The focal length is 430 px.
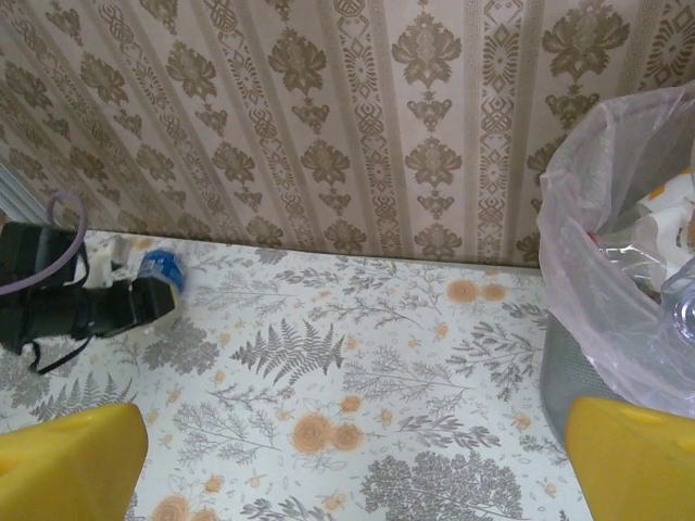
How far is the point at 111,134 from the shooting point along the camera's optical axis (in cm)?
62.5

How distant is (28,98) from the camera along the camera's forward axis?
24.15 inches

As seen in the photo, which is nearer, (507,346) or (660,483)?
(660,483)

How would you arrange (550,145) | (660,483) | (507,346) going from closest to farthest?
(660,483)
(550,145)
(507,346)

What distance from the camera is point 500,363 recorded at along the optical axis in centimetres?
49.8

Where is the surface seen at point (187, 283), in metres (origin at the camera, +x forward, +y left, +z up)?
(0.688, 0.266, -0.039)

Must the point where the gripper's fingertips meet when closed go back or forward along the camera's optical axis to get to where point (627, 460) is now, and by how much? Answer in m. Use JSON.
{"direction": "back", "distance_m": 0.019}

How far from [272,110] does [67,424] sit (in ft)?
1.618

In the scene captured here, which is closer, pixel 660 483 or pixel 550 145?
pixel 660 483

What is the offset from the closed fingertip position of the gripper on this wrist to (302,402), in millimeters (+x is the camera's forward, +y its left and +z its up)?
(420, 60, -136)

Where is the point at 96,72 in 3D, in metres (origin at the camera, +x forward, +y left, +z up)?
(0.545, 0.331, 0.245)

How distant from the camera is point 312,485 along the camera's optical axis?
447 mm

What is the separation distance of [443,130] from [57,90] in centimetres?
53.6

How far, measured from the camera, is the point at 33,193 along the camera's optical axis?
80.0 centimetres

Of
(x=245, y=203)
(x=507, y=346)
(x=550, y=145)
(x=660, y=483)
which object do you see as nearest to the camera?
(x=660, y=483)

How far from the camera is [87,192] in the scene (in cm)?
75.5

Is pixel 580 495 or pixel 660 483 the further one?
pixel 580 495

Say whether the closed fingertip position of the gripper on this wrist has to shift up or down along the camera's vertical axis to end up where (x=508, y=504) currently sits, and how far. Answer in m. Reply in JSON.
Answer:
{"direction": "down", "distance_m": 0.199}

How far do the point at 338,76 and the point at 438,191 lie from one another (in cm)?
18.9

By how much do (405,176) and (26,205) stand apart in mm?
743

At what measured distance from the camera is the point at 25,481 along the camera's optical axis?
0.062 metres

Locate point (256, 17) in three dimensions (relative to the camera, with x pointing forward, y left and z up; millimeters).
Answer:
(438, 98, 252)

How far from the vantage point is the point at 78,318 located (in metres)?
0.474

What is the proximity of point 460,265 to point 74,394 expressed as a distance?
0.573m

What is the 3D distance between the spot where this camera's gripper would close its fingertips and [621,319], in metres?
0.177

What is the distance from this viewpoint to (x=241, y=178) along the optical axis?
62.5cm
